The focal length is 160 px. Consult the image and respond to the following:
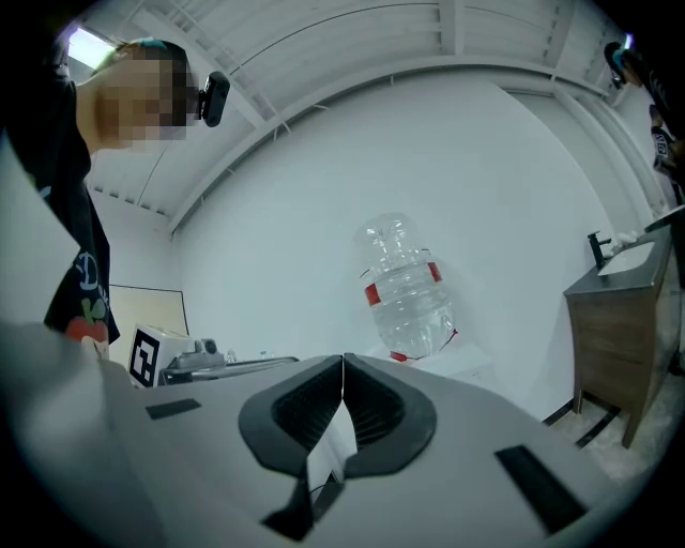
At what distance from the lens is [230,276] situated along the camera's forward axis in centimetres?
109.0

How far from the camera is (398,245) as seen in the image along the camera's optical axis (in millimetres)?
439

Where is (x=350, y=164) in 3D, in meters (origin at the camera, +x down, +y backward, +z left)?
(-0.666, -0.875, -0.044)

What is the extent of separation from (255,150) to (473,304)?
2.11 meters

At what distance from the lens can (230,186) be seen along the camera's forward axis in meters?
1.31

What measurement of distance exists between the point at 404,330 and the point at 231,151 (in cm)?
195.3

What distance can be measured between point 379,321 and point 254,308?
84.7 cm

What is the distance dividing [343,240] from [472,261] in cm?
61.9

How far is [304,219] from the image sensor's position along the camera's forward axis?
92.5 centimetres

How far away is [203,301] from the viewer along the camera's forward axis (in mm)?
1188

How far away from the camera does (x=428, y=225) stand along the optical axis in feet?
2.24

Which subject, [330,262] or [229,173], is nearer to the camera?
[330,262]

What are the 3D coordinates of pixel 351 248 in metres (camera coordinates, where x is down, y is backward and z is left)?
(-0.123, -0.796, -0.041)

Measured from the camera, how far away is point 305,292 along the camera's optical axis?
845 mm

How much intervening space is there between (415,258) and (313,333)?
0.62m

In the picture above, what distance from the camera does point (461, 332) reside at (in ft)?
1.86

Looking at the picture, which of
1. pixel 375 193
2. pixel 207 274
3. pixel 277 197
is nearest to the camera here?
pixel 375 193

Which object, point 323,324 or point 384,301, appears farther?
point 323,324

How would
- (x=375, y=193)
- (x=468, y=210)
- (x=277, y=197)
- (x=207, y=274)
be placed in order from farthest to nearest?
1. (x=207, y=274)
2. (x=277, y=197)
3. (x=375, y=193)
4. (x=468, y=210)

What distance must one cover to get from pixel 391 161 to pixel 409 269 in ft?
2.41

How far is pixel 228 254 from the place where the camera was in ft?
3.75

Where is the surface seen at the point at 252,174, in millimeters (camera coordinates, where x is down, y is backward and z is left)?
(-888, -1210, 821)
